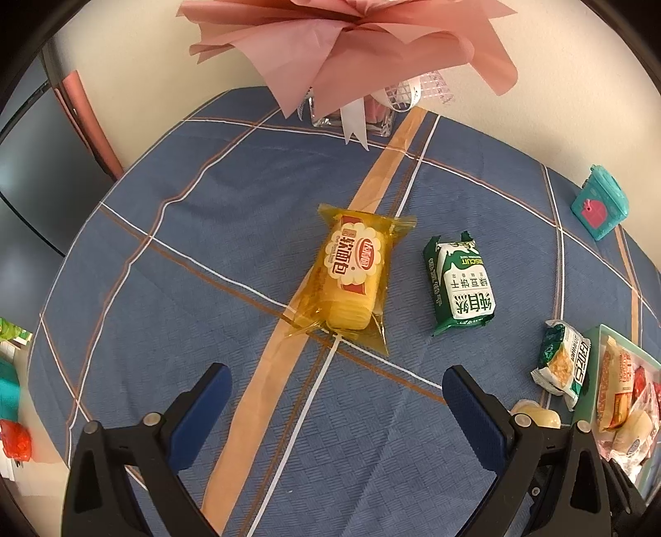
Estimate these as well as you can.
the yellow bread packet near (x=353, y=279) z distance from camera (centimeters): 15.0
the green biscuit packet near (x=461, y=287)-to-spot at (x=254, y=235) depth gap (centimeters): 4.9
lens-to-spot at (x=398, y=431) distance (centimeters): 15.1
